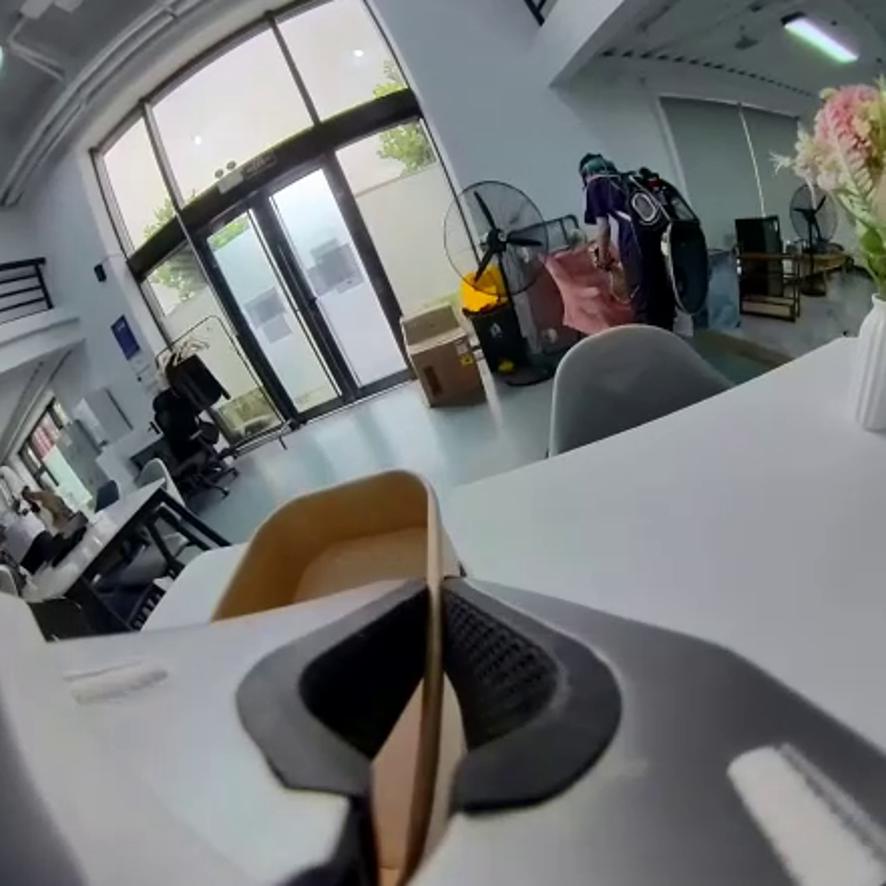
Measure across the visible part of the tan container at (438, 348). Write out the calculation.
True size ≈ 46.2 cm
Edge pixels: (414, 370), (471, 349)
Size in the image = √((471 - 414)² + (370 - 349)²) = 61 px
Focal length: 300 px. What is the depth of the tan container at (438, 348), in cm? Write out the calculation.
Distance from the camera = focal length × true size / size in the image = 300 × 46.2 / 61 = 227.2 cm
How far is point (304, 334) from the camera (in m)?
2.949
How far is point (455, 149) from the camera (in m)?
2.004
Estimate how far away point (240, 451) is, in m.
3.342
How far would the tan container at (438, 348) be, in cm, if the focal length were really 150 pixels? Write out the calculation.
Distance from the camera = focal length × true size / size in the image = 150 × 46.2 / 61 = 113.6 cm
